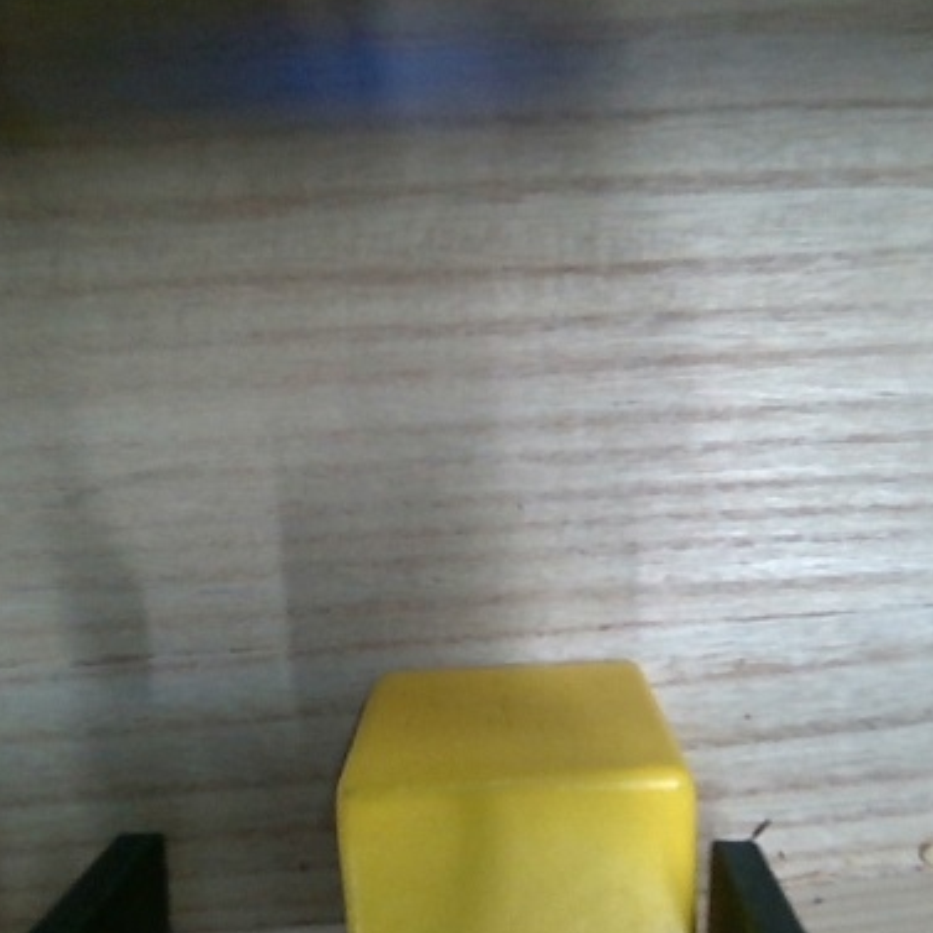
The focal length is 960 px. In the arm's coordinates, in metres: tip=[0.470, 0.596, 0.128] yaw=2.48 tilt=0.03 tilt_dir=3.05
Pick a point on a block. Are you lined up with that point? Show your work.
Block: pixel (518, 872)
Spot straight below the gripper: (448, 867)
Gap right in the picture: about 0.012 m
Gap up in the picture: about 0.013 m
Picture right, in the arm's axes = (cos(yaw), sin(yaw)) = (cos(2.48), sin(2.48)) = (-0.789, 0.614)
Picture up, in the arm's axes = (-sin(yaw), cos(yaw)) = (-0.614, -0.789)
Move = gap right * picture right + gap up * picture up = 0.012 * (-0.789, 0.614) + 0.013 * (-0.614, -0.789) = (-0.017, -0.003) m
New position = tip + move = (0.470, 0.596) + (-0.017, -0.003) = (0.453, 0.593) m
Length of the move = sqrt((-0.017)^2 + (-0.003)^2) = 0.017 m
Lined up (within 0.02 m)? 0.017 < 0.02, so yes
